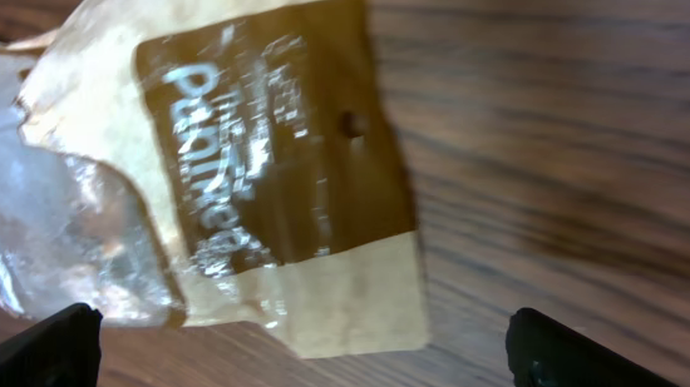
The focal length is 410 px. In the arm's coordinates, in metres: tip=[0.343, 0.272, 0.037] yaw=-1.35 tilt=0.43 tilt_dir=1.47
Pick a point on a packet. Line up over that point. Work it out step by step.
Packet: pixel (198, 87)
Going straight down, the gripper lands at: (357, 263)
Offset right in the picture ≈ -0.042 m
Offset up in the picture ≈ 0.052 m
Picture right, in the arm's axes = (cos(yaw), sin(yaw)) = (cos(-1.35), sin(-1.35)) = (0.219, -0.976)
Picture up, in the arm's axes = (-sin(yaw), cos(yaw)) = (0.976, 0.219)
Move = offset right · picture right + offset up · picture up = -0.042 · (0.219, -0.976) + 0.052 · (0.976, 0.219) = (0.042, 0.052) m
Target = tip + move = (0.343, 0.272) + (0.042, 0.052) = (0.385, 0.324) m
Distance to move = √(0.042² + 0.052²) = 0.067 m
Already lined up (within 0.02 m)? 0.067 ≥ 0.02, so no
